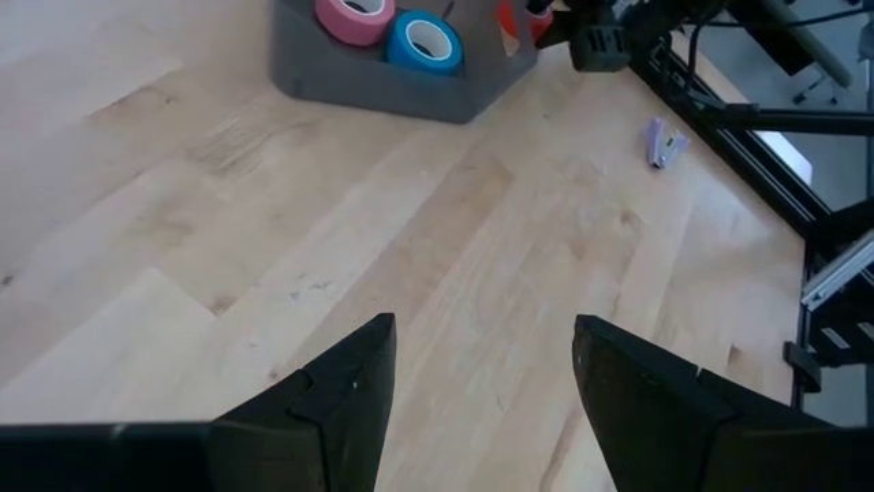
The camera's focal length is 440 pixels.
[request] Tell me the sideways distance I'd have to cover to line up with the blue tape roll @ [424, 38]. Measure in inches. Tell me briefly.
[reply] For the blue tape roll @ [424, 38]: 1.0 inches left.
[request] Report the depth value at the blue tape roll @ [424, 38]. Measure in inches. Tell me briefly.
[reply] About 15.1 inches.
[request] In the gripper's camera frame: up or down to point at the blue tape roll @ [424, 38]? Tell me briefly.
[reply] In the picture, up.
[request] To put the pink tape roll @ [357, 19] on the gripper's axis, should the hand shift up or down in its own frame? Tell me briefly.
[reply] Move up.
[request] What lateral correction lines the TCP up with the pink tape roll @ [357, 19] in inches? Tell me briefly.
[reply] About 3.1 inches left.
